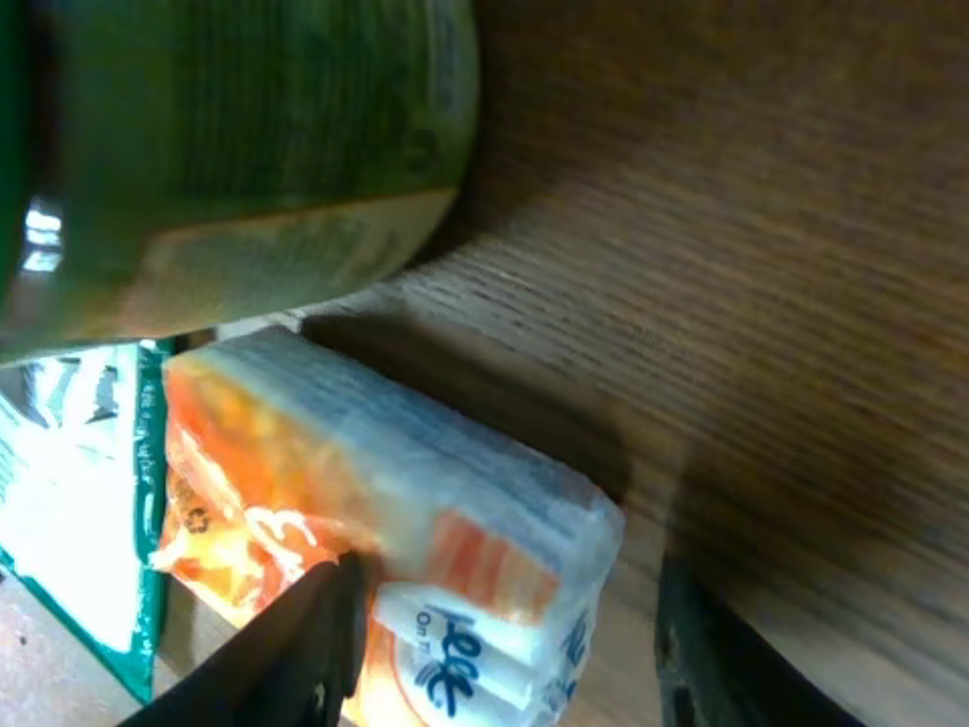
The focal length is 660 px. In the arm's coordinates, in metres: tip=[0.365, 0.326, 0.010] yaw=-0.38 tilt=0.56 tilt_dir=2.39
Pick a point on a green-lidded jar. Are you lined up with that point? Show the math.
Green-lidded jar: pixel (156, 168)
Going straight down, the gripper lands at: (491, 602)
Error right in the picture ≈ -0.009 m
Error up in the picture ≈ 0.059 m
Picture right, in the arm's axes = (cos(yaw), sin(yaw)) = (cos(-0.38), sin(-0.38)) = (0.929, -0.371)
Picture up, in the arm's axes = (-sin(yaw), cos(yaw)) = (0.371, 0.929)
Move = error right × picture right + error up × picture up = -0.009 × (0.929, -0.371) + 0.059 × (0.371, 0.929) = (0.014, 0.058) m
New position = tip + move = (0.365, 0.326) + (0.014, 0.058) = (0.379, 0.384) m
Distance to move = √(0.014² + 0.058²) = 0.060 m
Lined up (within 0.02 m)? 0.060 ≥ 0.02, so no
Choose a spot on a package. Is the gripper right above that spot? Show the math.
Package: pixel (330, 465)
Going straight down, the gripper lands at: (491, 602)
Error right in the picture ≈ -0.023 m
Error up in the picture ≈ 0.019 m
Picture right, in the arm's axes = (cos(yaw), sin(yaw)) = (cos(-0.38), sin(-0.38)) = (0.929, -0.371)
Picture up, in the arm's axes = (-sin(yaw), cos(yaw)) = (0.371, 0.929)
Move = error right × picture right + error up × picture up = -0.023 × (0.929, -0.371) + 0.019 × (0.371, 0.929) = (-0.014, 0.026) m
New position = tip + move = (0.365, 0.326) + (-0.014, 0.026) = (0.351, 0.352) m
Distance to move = √((-0.014)² + 0.026²) = 0.030 m
Lined up (within 0.02 m)? 0.030 ≥ 0.02, so no
